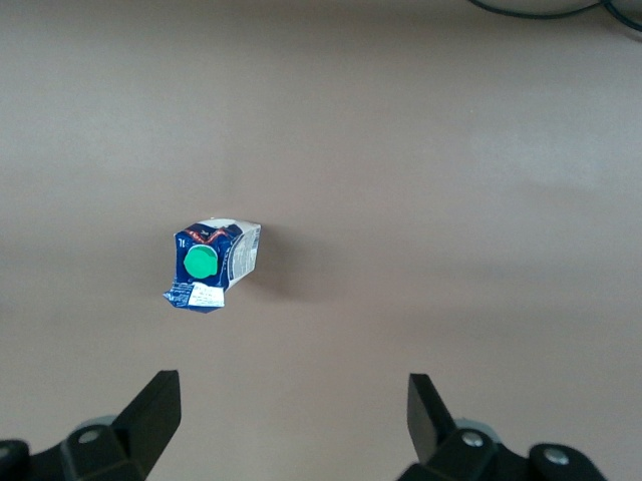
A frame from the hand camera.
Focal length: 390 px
1. Need depth of point (175,187) from the camera. Use cm. Leave out the unit.
57.2
2. From the camera, how far is point (536,347) in cm? Leave out the unit.
61.7
3. What depth would a depth sensor at the camera report for point (311,292) in cm? Leave out the unit.
59.9
4. Are the camera and point (323,299) separated by more than 31 centimeters?
Yes
5. how far away is point (198,54) from the camera in this shot
Use cm. Leave out the unit.
54.3
6. In this picture, how far from the camera is point (188,340) in cm? Leave out the unit.
60.9
